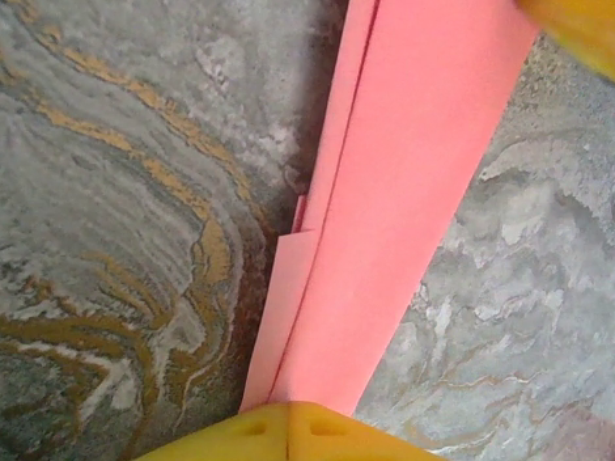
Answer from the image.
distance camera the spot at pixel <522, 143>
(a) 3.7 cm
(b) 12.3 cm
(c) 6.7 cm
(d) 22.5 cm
(b) 12.3 cm
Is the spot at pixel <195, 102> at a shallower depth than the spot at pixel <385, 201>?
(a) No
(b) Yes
(b) Yes
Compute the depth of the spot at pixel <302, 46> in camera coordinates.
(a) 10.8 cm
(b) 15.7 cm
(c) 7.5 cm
(c) 7.5 cm
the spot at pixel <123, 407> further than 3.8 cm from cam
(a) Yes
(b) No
(a) Yes
